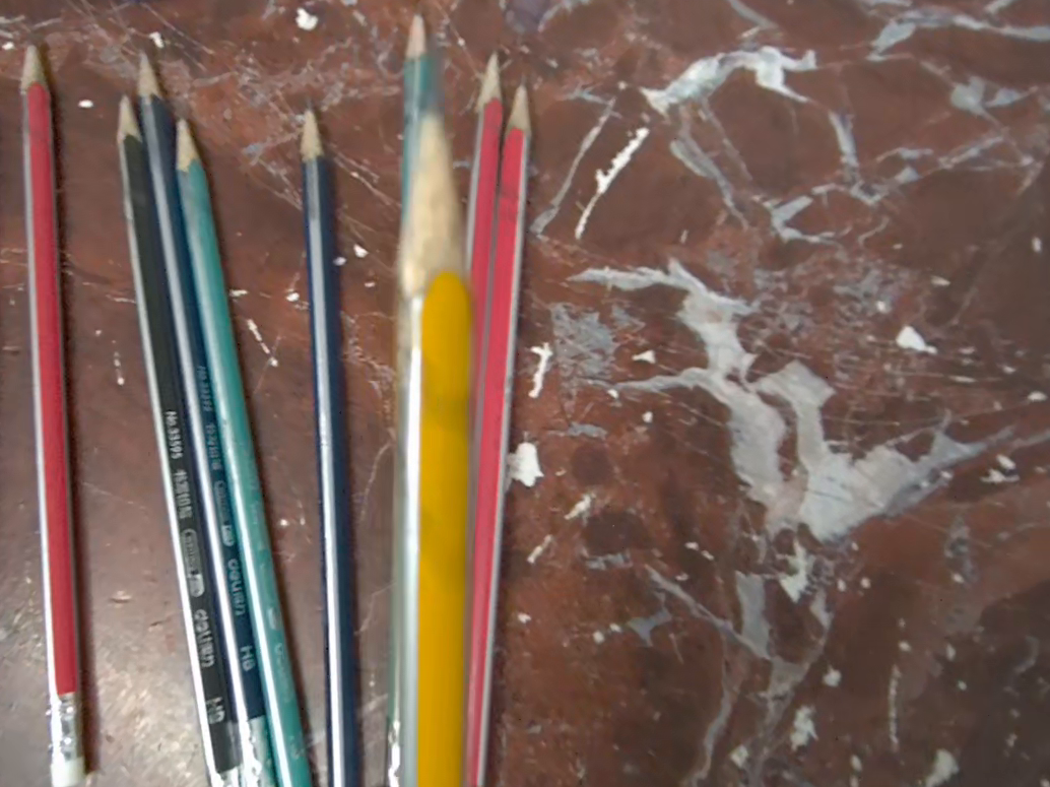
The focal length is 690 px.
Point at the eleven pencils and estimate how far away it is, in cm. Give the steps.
Pixel: (50, 405)
Endpoints: (36, 47), (70, 786)
Apparent size = sqrt((70 - 36)^2 + (786 - 47)^2) = 740 px
Actual size ≈ 18.1 cm
Distance = focal length * actual size / apparent size = 690 * 18.1 / 740 = 16.9 cm
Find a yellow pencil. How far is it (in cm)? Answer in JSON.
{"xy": [442, 501], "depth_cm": 6.5}
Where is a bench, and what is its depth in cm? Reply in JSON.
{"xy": [946, 551], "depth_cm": 15.5}
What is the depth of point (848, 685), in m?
0.153
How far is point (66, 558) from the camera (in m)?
0.169
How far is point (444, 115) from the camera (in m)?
0.178
